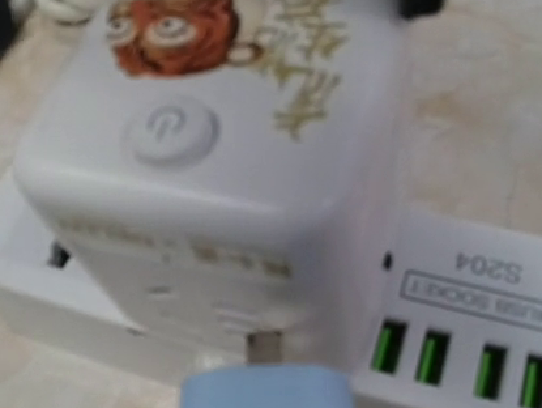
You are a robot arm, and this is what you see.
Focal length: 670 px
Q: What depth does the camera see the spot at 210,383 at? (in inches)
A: Approx. 3.6 inches
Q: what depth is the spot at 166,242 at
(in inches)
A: Approx. 3.7 inches
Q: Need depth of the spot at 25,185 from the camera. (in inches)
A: Approx. 3.9 inches
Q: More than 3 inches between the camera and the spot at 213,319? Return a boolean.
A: True
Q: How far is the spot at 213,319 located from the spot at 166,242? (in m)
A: Approx. 0.027 metres
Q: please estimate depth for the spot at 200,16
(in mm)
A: Approx. 109 millimetres
